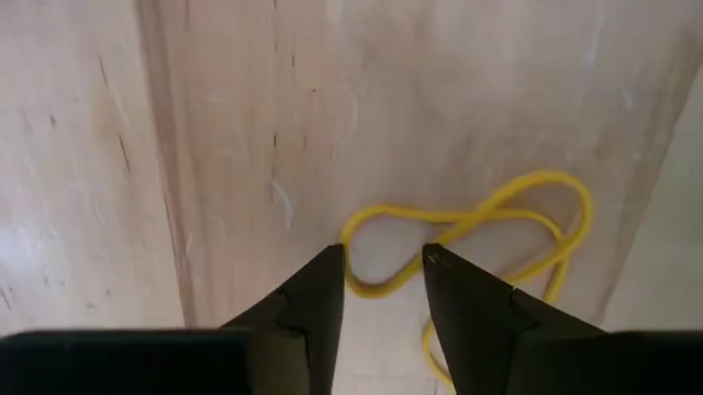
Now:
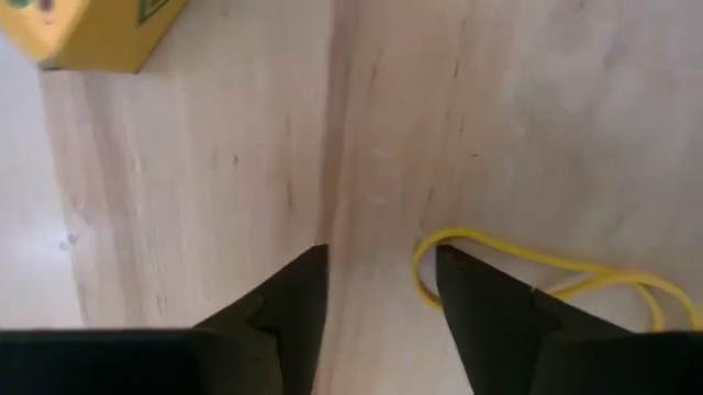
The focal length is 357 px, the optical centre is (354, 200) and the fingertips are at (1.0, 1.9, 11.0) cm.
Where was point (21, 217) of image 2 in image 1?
out of view
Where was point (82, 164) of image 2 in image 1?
out of view
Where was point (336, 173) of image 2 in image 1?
[172, 127]
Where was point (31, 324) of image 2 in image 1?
out of view
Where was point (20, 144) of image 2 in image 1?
out of view
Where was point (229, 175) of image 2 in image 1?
[48, 139]
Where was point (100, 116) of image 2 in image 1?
out of view
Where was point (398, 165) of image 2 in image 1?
[234, 110]
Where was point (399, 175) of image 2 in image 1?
[238, 121]
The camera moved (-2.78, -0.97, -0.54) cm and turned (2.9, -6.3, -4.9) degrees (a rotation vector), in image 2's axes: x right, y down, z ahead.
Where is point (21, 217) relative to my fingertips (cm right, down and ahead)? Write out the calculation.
Same point in image 1: out of view, so can't triangulate
Depth ≈ 11.7 cm
Right of the camera ≈ -11.1 cm
Down from the camera ≈ 0.6 cm
From the fingertips = (right, down, depth) - fingertips = (-11.1, 0.6, 11.7) - (1.0, 1.9, 11.0) = (-12.1, -1.3, 0.7) cm
Between the fingers? no
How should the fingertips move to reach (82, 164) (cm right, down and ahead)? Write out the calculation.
Same point in image 1: out of view, so can't triangulate
Depth ≈ 10.6 cm
Right of the camera = (x - centre x) · depth / focal length = (82 - 354) · 10.6 / 357 = -8.1 cm
Down from the camera = (y - centre y) · depth / focal length = (164 - 200) · 10.6 / 357 = -1.1 cm
From the fingertips = (right, down, depth) - fingertips = (-8.1, -1.1, 10.6) - (1.0, 1.9, 11.0) = (-9.1, -3.0, -0.4) cm
Between the fingers? no
